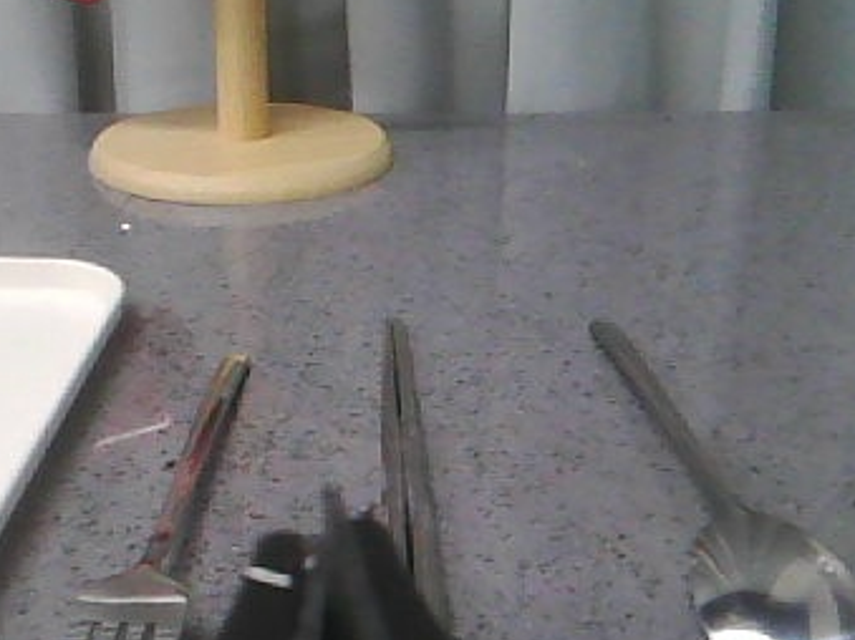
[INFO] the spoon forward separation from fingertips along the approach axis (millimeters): 135
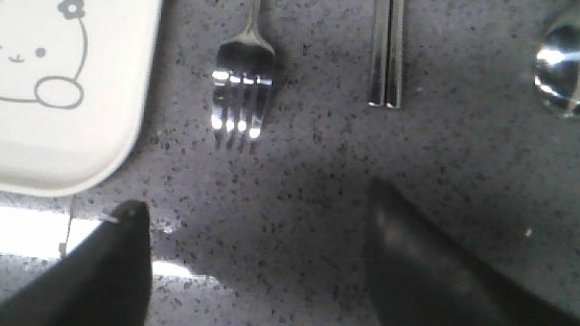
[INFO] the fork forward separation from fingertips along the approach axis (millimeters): 108
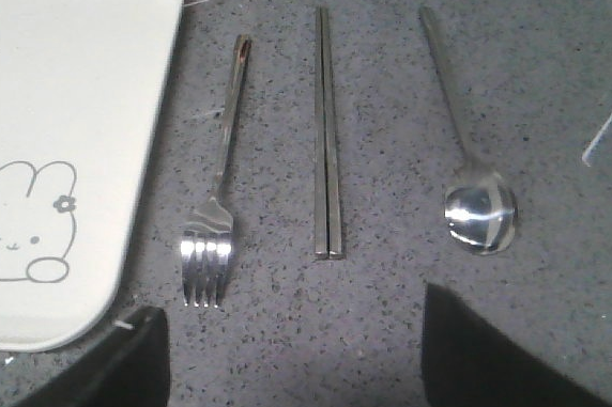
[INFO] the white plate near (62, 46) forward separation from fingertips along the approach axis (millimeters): 255
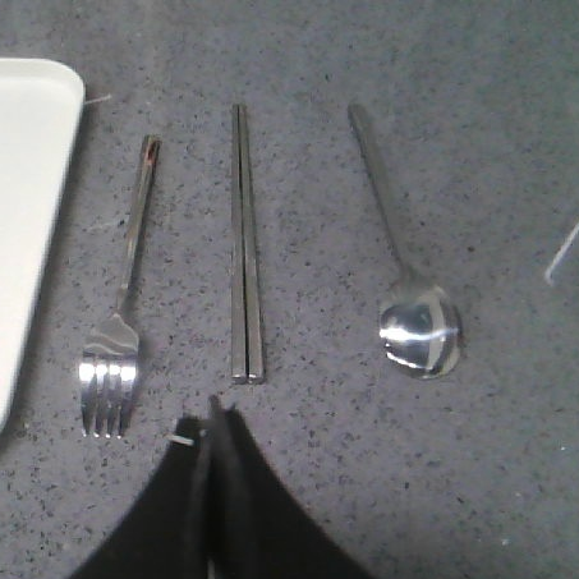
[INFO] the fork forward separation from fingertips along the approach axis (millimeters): 151
